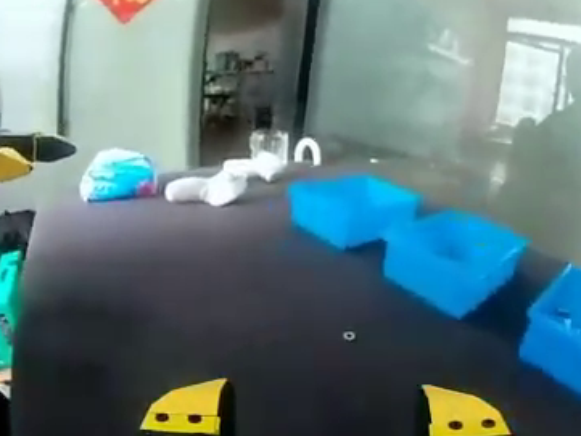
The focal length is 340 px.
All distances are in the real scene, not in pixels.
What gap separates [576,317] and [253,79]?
70.05 inches

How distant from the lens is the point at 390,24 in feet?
2.157

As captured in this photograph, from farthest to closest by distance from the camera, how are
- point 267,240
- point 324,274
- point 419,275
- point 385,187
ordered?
point 385,187
point 267,240
point 324,274
point 419,275

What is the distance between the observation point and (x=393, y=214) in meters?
0.456

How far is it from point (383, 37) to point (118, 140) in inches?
54.64

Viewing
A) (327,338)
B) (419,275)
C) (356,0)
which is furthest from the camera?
(356,0)

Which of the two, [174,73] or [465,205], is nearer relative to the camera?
[465,205]

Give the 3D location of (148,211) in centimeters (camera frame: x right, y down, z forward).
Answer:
(-21.9, -1.1, 49.5)

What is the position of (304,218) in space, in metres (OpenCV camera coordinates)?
(0.020, 0.000, 0.463)

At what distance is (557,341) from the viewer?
0.658 ft

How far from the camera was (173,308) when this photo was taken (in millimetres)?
290

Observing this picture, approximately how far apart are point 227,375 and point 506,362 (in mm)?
229

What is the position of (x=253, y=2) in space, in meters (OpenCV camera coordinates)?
(-0.221, -1.102, 1.496)

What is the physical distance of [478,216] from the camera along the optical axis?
22.82 inches

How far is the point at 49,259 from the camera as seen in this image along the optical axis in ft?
1.106

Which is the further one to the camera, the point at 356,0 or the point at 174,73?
the point at 174,73

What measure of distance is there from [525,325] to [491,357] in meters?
0.077

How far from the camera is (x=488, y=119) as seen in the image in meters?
0.527

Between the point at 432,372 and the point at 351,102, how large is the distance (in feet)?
2.312

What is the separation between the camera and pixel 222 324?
0.276 meters

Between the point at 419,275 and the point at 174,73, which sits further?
the point at 174,73

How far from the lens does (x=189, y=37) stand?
150.6 centimetres

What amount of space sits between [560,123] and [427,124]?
0.279 m
